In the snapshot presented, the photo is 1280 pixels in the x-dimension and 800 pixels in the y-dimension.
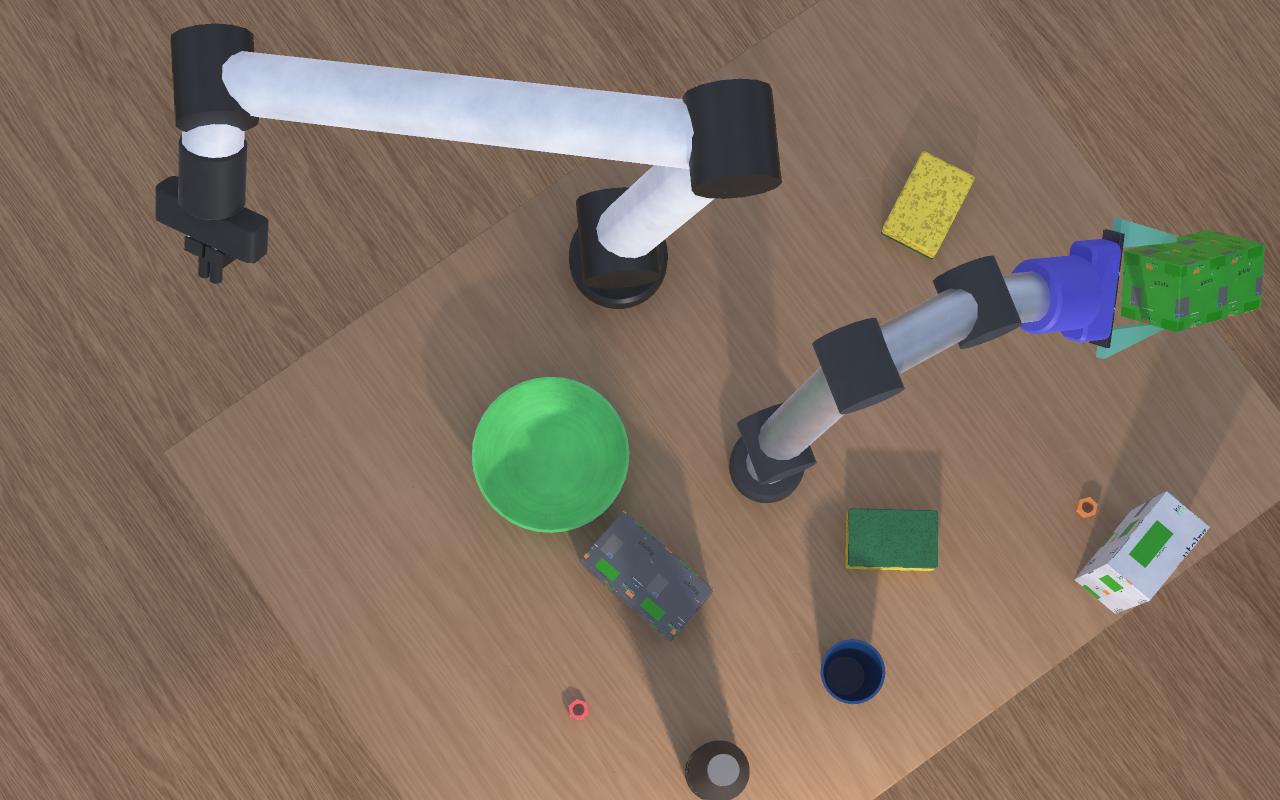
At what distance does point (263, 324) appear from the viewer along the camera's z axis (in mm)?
3430

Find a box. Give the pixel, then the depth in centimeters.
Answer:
[1192,280], 221.8 centimeters

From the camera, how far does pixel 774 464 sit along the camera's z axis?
2303 millimetres

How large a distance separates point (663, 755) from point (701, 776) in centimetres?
17.2

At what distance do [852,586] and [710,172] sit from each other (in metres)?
0.60

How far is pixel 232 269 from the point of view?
11.297ft

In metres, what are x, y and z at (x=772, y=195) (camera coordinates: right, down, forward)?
(0.144, -0.222, 2.550)

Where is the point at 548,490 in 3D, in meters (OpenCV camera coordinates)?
(-0.097, 0.096, 2.490)

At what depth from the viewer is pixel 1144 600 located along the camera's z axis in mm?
2330

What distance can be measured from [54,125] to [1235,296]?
1908 millimetres

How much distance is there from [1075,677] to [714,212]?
114.4 centimetres

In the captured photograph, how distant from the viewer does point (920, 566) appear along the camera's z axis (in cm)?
245.0

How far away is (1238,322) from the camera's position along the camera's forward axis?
135.63 inches

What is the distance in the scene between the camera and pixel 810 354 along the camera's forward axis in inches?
99.26

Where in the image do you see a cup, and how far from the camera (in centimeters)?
(852, 671), 246.1 centimeters

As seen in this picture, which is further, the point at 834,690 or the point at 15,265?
the point at 15,265

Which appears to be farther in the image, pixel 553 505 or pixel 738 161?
pixel 553 505

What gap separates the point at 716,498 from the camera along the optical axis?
2494mm

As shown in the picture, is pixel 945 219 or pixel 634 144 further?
pixel 945 219
